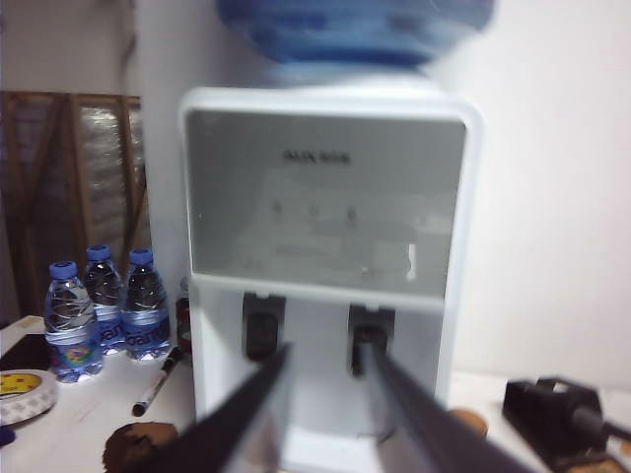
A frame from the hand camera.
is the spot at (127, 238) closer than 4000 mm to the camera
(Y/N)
Y
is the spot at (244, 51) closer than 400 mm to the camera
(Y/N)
N
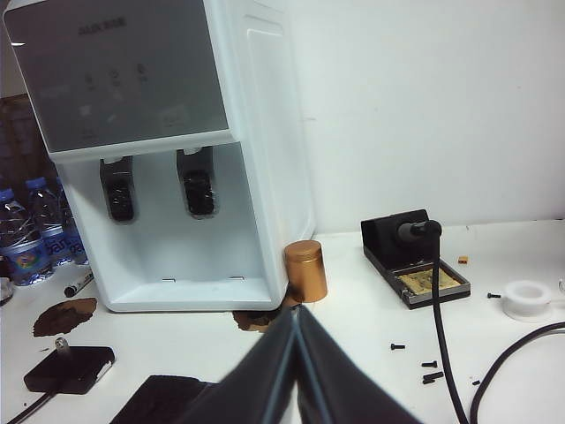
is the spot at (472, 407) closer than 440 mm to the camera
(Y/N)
Y
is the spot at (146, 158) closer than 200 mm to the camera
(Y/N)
N
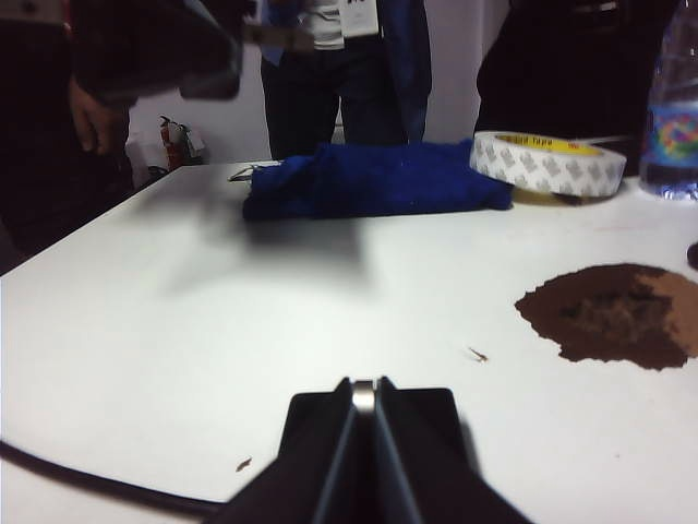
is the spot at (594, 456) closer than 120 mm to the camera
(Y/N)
N
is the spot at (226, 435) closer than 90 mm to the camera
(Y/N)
N
